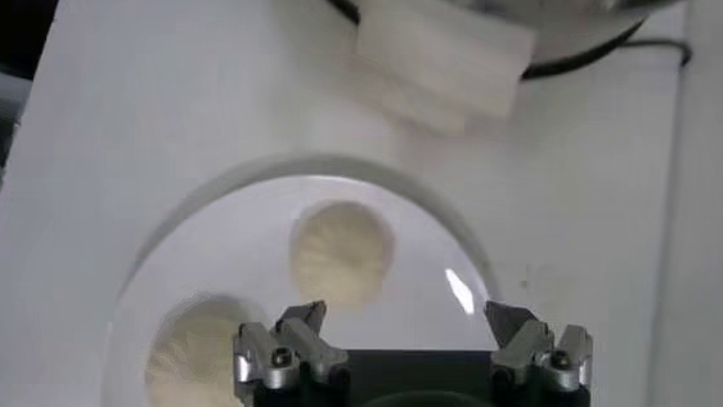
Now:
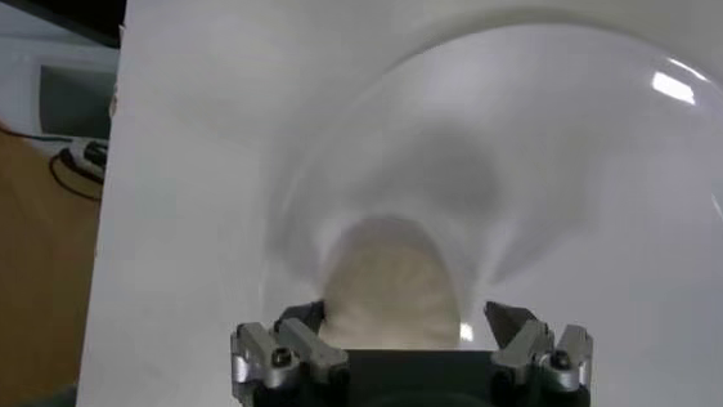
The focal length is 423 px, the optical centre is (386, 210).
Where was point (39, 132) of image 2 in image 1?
out of view
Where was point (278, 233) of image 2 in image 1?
[130, 303]
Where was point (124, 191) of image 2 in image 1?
out of view
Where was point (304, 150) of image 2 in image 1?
[162, 236]
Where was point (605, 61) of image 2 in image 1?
[384, 196]
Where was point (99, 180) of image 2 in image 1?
out of view
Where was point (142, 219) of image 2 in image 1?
[11, 283]
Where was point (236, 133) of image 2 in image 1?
[107, 219]
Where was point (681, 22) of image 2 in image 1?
[446, 169]
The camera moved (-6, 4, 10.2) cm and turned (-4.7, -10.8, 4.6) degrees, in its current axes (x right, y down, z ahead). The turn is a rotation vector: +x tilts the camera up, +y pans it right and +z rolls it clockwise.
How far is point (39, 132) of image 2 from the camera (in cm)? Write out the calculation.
Same point in image 1: out of view, so can't triangulate
Depth ≈ 76.4 cm
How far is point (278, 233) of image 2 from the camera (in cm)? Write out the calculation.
Same point in image 1: (130, 303)
Lens distortion: small
With the camera's turn undone = (130, 303) rotated by (4.7, 10.8, -4.6) degrees = (238, 276)
Shift in y = 276 − 233 = 43 px
Pixels from centre = 276 − 210 = 66 px
Depth = (focal length × move down − pixels from centre × move ahead) / shift = (423 × 4 − 66 × 10.2) / 43 = (1692 − 673.2) / 43 = 1018.8 / 43 = 23.7 cm
